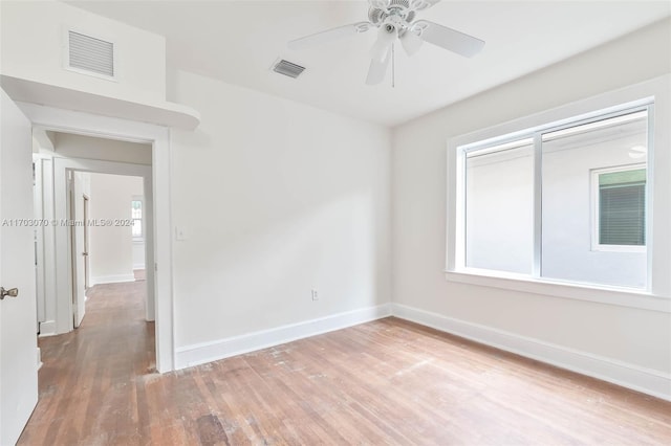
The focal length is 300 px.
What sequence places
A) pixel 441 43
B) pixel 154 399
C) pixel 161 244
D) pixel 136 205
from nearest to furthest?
pixel 441 43, pixel 154 399, pixel 161 244, pixel 136 205

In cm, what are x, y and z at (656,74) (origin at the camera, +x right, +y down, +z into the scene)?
(235, -109, 219)

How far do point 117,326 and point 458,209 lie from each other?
15.1 feet

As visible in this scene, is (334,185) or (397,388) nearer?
(397,388)

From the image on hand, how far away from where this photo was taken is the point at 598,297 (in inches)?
97.3

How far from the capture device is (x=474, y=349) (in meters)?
3.09

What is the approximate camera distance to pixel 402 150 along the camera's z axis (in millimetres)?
4254

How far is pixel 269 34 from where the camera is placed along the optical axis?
88.1 inches

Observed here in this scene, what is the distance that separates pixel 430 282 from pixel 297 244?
5.84 feet

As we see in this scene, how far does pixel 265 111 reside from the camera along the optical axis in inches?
127

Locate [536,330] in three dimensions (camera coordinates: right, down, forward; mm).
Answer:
(1915, 1025, 2855)

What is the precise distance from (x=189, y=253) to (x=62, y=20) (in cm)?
186

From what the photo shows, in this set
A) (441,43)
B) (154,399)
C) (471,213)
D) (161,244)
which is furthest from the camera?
(471,213)

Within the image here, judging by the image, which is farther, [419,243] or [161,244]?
[419,243]

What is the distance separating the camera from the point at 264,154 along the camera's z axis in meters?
3.23

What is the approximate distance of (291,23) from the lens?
6.98 ft

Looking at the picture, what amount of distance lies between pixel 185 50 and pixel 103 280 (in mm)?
6708

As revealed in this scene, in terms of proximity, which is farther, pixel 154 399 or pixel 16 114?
pixel 154 399

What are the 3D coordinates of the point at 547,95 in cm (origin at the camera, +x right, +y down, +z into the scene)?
(195, -117, 276)

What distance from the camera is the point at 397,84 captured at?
9.96 ft

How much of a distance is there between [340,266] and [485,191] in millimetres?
1981

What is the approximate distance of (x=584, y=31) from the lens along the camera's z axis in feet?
7.35

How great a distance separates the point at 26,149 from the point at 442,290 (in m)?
4.01
